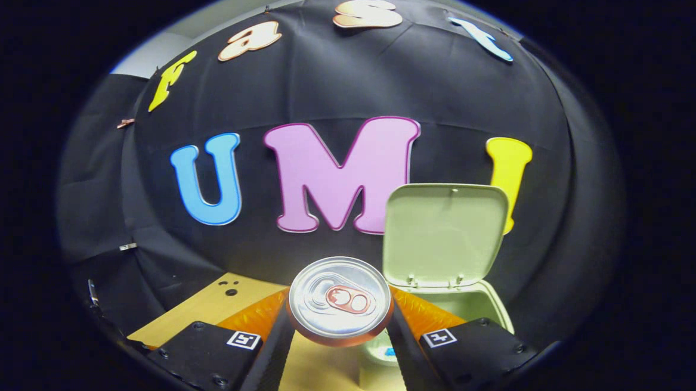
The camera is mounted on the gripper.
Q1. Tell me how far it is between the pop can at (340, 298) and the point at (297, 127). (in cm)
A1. Around 39.9 centimetres

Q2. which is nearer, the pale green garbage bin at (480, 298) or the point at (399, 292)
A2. The point at (399, 292)

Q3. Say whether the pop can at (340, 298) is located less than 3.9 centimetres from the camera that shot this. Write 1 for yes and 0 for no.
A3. 0

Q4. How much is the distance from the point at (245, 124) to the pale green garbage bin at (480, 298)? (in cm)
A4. Around 64.1 centimetres

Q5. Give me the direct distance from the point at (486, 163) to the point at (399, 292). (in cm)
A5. Around 41.0 centimetres

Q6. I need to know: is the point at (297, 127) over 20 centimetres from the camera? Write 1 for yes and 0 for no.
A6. 1

